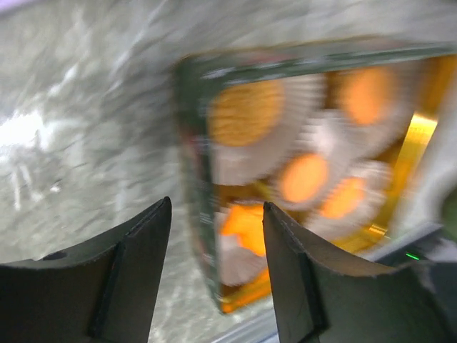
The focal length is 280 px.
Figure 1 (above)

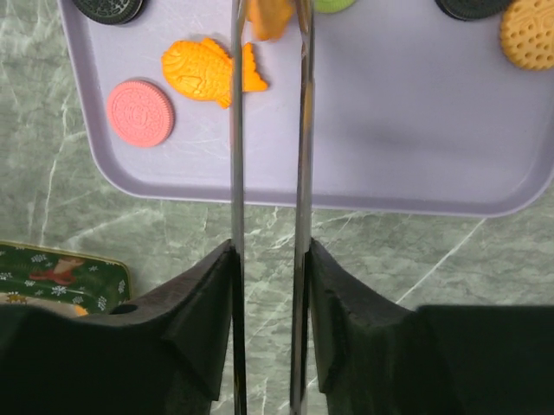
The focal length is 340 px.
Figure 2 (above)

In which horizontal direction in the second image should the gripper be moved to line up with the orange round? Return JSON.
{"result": "right"}
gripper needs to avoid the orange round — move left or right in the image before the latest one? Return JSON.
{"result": "left"}
